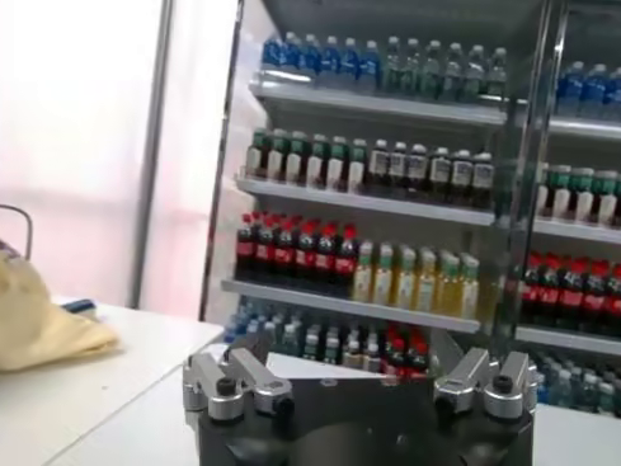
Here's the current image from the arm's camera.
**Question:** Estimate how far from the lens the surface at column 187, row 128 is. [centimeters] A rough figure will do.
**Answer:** approximately 208 centimeters

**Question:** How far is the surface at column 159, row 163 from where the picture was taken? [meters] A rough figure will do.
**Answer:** approximately 2.11 meters

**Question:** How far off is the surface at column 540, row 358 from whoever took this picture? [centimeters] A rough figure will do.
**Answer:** approximately 144 centimeters

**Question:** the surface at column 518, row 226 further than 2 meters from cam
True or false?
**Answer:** false

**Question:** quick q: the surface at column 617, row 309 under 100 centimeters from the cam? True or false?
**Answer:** false

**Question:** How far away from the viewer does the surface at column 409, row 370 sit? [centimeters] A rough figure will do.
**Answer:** approximately 138 centimeters

